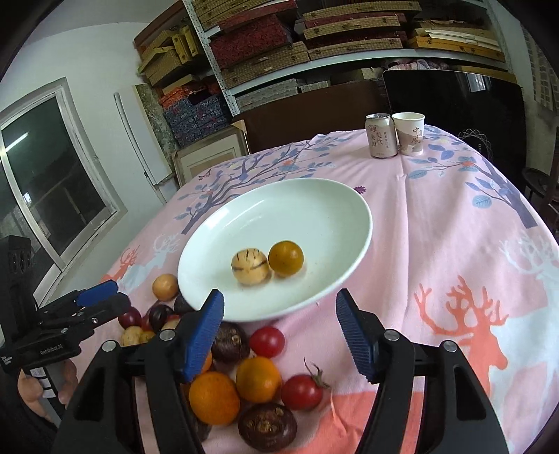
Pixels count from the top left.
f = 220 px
Input: Find a paper cup. Give the pixel, then the depth in millimetres. If something is missing from the image, reply "skip".
Output: (409, 132), 336 mm
Input: Point to the white plate, then give the depth in millimetres. If something is missing from the image, reply "skip".
Output: (314, 205), 320 mm
Input: Point to the drink can, then give the depth in millimetres. If something is missing from the image, reply "skip".
Output: (380, 135), 368 mm
Input: Locate a small orange fruit and estimate the distance from the camera (millimetres). If something is missing from the image, reply "skip".
Output: (285, 258), 215 mm
Input: Depth reading at the spot at pixel (412, 150), in millimetres?
Output: 361 mm.
